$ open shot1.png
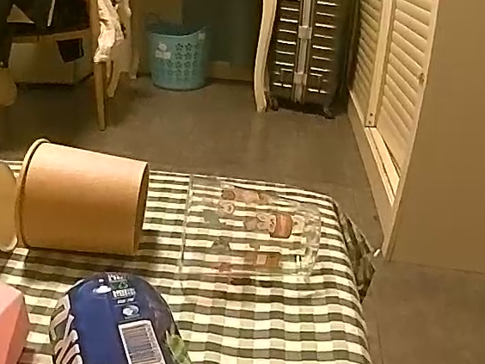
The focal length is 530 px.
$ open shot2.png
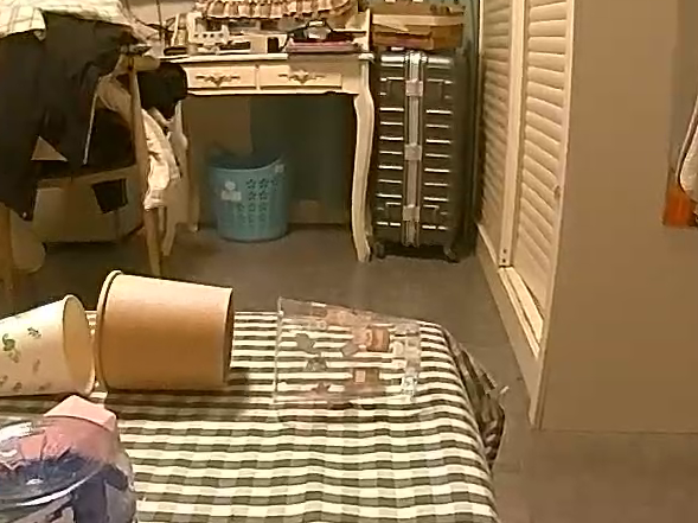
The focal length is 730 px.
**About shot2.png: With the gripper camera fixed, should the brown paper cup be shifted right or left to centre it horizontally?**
right

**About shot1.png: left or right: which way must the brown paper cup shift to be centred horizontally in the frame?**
right

